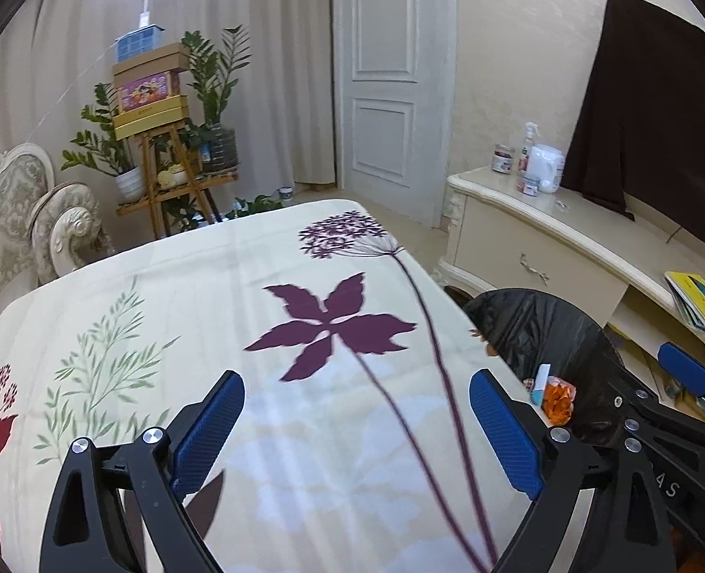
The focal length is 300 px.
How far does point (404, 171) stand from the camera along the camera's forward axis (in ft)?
5.494

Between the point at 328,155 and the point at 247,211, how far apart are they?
3.281ft

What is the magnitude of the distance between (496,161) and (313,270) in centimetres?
98.1

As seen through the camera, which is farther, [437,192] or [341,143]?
[341,143]

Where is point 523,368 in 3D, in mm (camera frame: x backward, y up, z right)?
(-348, -112, 237)

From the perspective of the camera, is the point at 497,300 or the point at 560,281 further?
the point at 560,281

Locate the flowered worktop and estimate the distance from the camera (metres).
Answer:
(309, 464), 0.156 metres

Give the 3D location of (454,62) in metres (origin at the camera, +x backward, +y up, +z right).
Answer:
(-1.084, 1.112, 0.497)

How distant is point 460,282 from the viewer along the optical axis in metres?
1.042

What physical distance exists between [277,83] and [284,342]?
6.309ft

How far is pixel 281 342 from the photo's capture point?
23.3 cm

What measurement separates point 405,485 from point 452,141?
1.581 metres

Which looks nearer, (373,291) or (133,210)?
(373,291)

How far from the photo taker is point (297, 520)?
12.6 cm

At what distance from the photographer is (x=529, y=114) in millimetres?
975

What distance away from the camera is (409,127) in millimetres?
1486

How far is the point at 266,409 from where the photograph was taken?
186 millimetres

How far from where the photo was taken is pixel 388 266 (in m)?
0.307
